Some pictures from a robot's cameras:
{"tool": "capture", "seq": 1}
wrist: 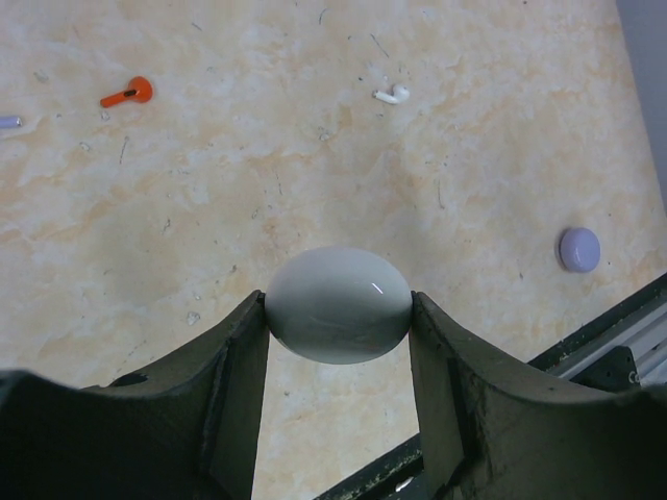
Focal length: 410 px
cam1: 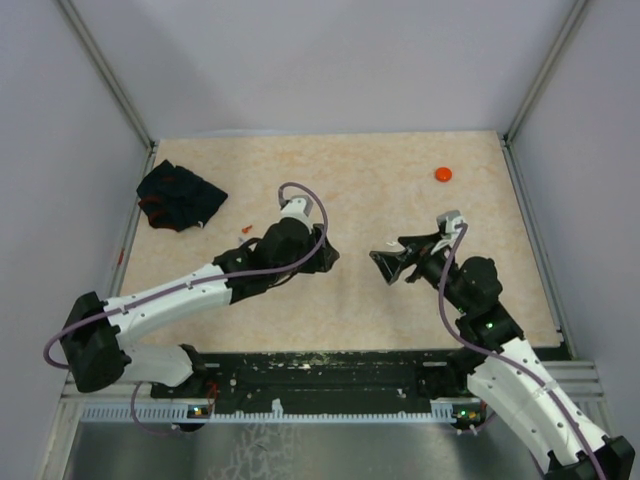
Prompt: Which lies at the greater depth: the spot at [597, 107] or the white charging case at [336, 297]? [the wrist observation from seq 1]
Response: the spot at [597, 107]

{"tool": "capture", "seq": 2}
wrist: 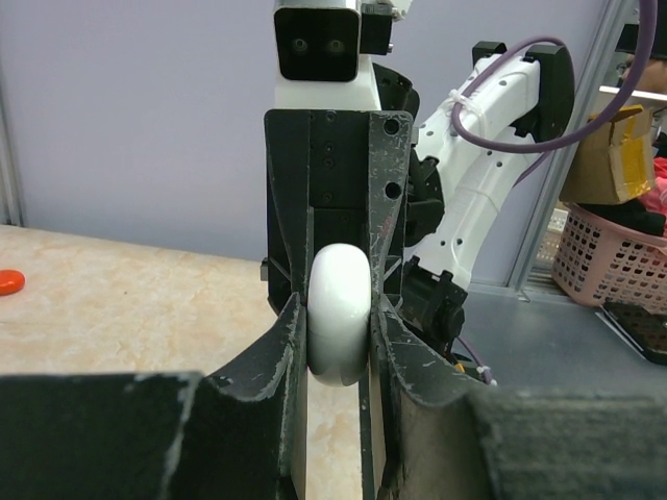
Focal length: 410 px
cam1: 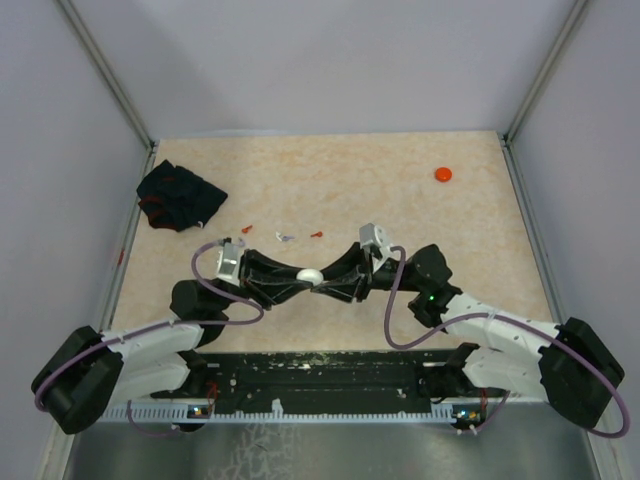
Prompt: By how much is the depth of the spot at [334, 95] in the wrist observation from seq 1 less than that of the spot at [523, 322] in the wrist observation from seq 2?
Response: 389 mm

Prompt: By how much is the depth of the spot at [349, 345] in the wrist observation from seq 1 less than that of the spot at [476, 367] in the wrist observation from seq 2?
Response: 441 mm

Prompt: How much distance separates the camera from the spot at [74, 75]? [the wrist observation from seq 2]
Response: 709 mm

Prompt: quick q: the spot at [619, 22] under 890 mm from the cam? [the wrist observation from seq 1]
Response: yes

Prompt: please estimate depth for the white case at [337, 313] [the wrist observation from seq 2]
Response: 121 mm

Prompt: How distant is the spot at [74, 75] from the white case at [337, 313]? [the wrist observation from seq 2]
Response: 818 mm

